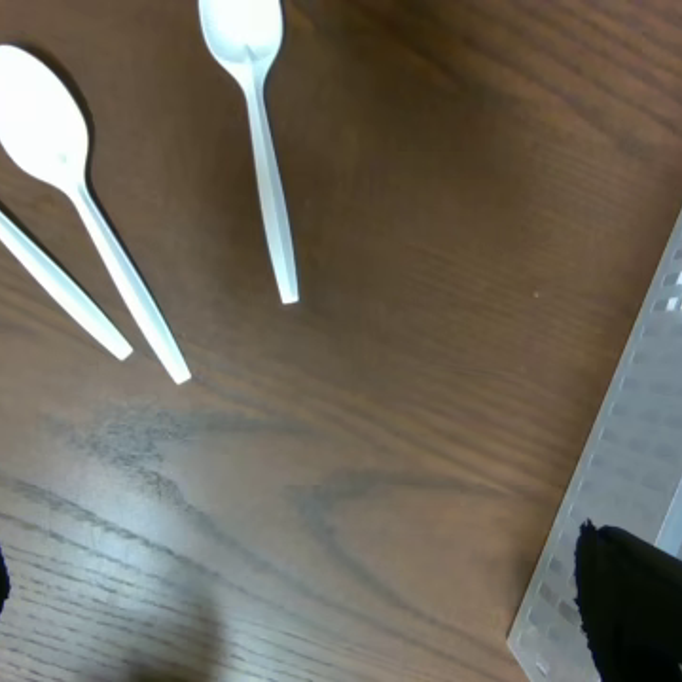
Viewed through the wrist-mounted camera, the white spoon at (36, 114) is displaced vertically from the gripper's boresight by 0.043 m up.
Measured against the claw, the white spoon at (36, 114) lies left.
